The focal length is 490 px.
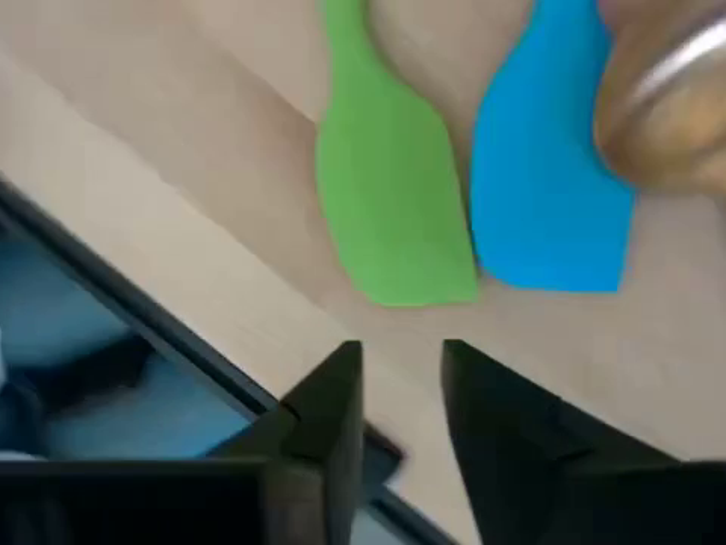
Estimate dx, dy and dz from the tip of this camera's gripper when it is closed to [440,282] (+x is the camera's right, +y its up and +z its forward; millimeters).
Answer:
(15, 16, 40)

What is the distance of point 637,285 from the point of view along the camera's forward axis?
136 millimetres

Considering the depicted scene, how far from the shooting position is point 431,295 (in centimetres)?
15.2

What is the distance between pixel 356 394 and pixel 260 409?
0.125 m

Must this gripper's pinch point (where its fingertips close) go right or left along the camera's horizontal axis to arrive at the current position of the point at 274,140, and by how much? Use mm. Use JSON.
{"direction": "left", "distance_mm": 35}

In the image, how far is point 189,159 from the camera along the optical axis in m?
0.158

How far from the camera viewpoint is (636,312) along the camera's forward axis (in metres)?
0.139

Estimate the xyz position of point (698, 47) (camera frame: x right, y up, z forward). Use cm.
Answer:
(7.1, 4.8, 10.4)

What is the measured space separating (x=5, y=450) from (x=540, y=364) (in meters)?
0.589

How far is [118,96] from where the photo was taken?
15.4 centimetres

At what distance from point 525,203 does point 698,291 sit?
5.2 cm

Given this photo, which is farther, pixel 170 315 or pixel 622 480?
pixel 170 315

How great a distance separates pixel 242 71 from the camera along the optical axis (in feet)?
0.460

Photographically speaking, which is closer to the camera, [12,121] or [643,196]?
[643,196]

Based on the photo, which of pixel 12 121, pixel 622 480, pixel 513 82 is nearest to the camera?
pixel 622 480

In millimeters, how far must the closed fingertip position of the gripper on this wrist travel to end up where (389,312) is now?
52

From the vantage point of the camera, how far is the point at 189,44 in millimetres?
141

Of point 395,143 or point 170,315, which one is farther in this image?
point 170,315

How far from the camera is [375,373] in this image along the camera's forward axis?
17.3cm

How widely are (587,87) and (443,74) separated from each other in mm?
35

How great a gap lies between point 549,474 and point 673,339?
0.104 m

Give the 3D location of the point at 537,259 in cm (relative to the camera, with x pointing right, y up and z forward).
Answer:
(4.9, 0.4, 13.7)

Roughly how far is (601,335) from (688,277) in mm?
28

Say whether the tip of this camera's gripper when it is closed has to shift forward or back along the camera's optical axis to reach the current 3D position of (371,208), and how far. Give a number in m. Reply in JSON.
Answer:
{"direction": "forward", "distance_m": 0.034}

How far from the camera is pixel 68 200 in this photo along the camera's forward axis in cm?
17.7

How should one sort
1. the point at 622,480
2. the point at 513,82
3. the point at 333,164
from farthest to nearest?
the point at 333,164, the point at 513,82, the point at 622,480

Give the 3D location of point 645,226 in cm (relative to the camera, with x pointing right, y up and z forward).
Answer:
(7.4, 1.2, 12.9)
